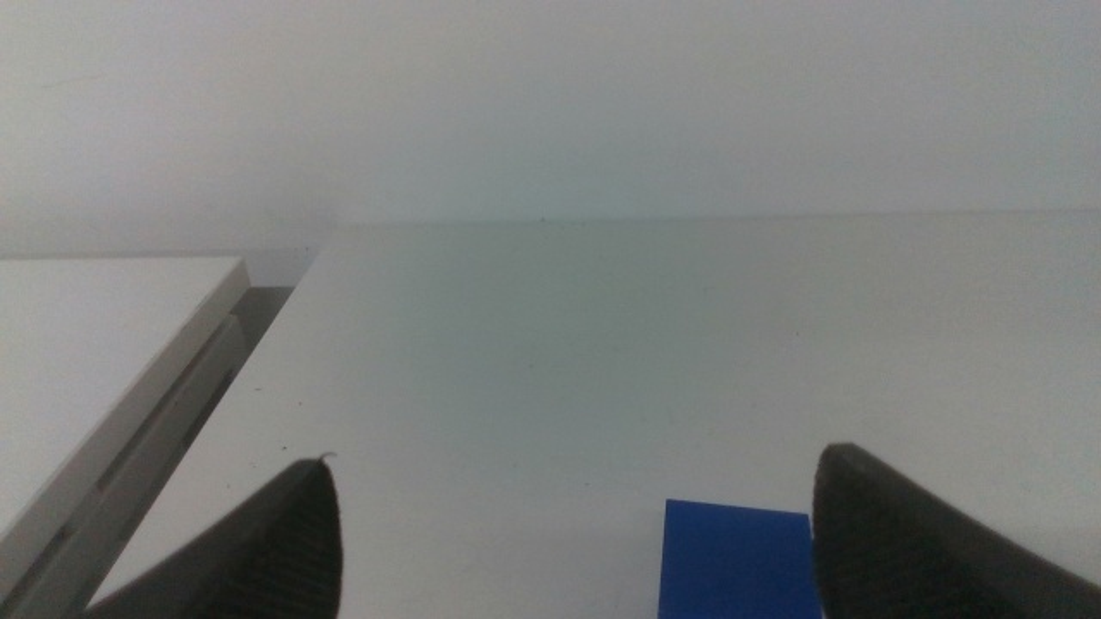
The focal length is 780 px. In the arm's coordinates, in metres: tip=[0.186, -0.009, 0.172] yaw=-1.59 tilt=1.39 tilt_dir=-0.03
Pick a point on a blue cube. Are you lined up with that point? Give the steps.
Blue cube: at (738, 559)
Going straight down, the gripper lands: below the image
Offset right in the image ≈ 0.062 m
Offset up in the image ≈ 0.097 m
Image right, in the arm's axes = (cos(yaw), sin(yaw)) = (cos(-1.59), sin(-1.59)) = (-0.019, -1.000)
Image up, in the arm's axes = (-sin(yaw), cos(yaw)) = (1.000, -0.019)
Move = offset right × image right + offset up × image up = 0.062 × (-0.019, -1.000) + 0.097 × (1.000, -0.019) = (0.096, -0.064) m
Goal = tip + move = (0.186, -0.009) + (0.096, -0.064) = (0.282, -0.073) m
Length of the move = √(0.096² + (-0.064)²) = 0.115 m
Lined up (within 0.02 m)? 0.115 ≥ 0.02, so no
